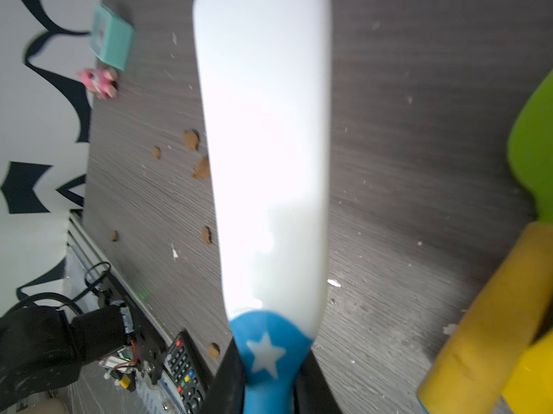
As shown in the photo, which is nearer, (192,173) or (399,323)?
(399,323)

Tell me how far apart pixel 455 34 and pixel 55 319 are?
1.484ft

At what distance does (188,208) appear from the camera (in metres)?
0.274

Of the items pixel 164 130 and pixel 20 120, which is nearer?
pixel 164 130

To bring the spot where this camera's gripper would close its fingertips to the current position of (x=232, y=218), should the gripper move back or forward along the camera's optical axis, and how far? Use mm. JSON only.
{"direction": "back", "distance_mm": 35}

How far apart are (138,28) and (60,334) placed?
15.37 inches

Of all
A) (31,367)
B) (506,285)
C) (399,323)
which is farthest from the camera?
(31,367)

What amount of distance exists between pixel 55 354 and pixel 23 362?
25 millimetres

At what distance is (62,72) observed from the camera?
40.4cm

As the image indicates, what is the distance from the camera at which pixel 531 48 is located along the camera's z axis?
0.115 m

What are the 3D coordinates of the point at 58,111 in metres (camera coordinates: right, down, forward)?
(-0.401, -0.164, 0.419)

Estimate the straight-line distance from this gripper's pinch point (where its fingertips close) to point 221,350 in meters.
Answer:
0.187

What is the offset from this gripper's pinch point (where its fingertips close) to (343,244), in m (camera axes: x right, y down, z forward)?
(0.050, -0.025, 0.075)

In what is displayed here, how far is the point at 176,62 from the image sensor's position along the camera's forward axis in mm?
278

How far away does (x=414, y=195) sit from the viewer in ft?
0.472

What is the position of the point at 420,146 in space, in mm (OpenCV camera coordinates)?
(86, -34, 142)

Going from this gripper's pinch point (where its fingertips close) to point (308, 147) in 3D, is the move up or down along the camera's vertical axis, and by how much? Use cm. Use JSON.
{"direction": "up", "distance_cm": 6.4}

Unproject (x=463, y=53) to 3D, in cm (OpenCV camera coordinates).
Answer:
(10.2, -7.8, 12.9)

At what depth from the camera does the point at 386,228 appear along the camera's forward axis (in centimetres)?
15.3

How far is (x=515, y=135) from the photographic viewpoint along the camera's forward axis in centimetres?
11.1

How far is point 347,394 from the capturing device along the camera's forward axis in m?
0.172

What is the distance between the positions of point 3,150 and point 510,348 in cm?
65.7

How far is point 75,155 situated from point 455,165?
0.610 meters

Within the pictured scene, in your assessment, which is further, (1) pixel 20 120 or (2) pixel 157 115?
(1) pixel 20 120

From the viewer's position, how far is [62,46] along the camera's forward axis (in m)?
0.393

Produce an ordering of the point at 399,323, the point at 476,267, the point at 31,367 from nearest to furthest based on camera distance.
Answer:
the point at 476,267
the point at 399,323
the point at 31,367

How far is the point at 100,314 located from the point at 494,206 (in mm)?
444
